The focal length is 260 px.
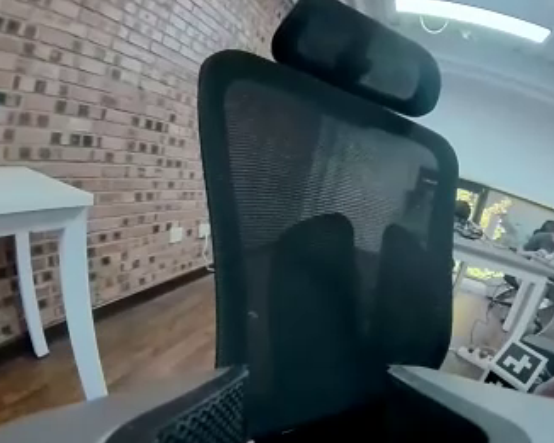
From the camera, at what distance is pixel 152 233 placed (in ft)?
4.526

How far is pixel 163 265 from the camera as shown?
1503mm

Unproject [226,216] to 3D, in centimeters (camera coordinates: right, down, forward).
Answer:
(-5.8, -0.6, 29.4)

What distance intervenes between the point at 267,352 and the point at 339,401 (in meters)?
0.165

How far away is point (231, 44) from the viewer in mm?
1504

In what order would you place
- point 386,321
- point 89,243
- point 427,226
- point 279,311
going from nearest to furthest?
1. point 279,311
2. point 386,321
3. point 427,226
4. point 89,243

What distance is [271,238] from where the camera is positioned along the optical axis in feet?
1.019

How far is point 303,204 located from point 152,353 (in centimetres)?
109.2

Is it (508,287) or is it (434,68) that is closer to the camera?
(434,68)

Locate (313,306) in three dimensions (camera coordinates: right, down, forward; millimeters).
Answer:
(46, 111, 318)

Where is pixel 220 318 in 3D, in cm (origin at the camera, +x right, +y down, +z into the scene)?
(-6.4, 10.5, 26.8)

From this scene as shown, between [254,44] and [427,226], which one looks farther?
[254,44]

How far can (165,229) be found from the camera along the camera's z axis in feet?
4.807

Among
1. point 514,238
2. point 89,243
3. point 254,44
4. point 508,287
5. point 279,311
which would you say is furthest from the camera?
point 514,238

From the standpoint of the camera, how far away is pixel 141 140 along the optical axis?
46.57 inches

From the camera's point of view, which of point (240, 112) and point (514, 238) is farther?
point (514, 238)

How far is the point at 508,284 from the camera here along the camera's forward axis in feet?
6.450

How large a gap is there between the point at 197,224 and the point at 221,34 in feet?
3.983

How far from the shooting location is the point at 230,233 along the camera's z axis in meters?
0.292

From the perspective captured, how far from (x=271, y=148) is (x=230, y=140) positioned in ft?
0.179

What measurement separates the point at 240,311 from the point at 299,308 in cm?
7.8

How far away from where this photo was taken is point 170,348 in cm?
107.7

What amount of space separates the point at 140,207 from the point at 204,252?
2.158ft
